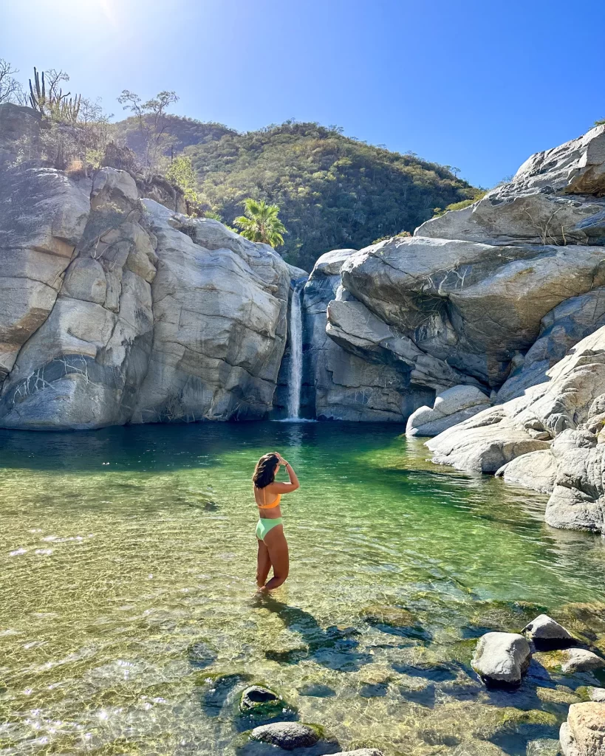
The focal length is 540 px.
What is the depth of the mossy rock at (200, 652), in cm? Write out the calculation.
Endpoints: (187, 654), (217, 654)
True size ~ 31.3 cm
Size in pixels = 217 - 187 = 30 px
Depth = focal length * true size / size in pixels = 540 * 31.3 / 30 = 563.4 cm
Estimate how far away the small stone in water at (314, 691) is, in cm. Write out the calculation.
Endpoints: (297, 689), (335, 693)
True size ~ 35.6 cm
Size in pixels = sqrt((335 - 297)**2 + (693 - 689)**2) = 38 px
Depth = focal length * true size / size in pixels = 540 * 35.6 / 38 = 505.9 cm
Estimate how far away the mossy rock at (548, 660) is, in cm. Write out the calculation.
Endpoints: (532, 657), (568, 657)
True size ~ 36.9 cm
Size in pixels = 568 - 532 = 36 px
Depth = focal length * true size / size in pixels = 540 * 36.9 / 36 = 553.5 cm
